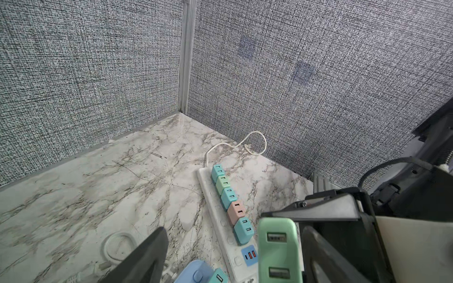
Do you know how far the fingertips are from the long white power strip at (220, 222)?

I estimate 32.2cm.

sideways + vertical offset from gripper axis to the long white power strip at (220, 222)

Move the gripper 2.9cm left and 24.8cm down.

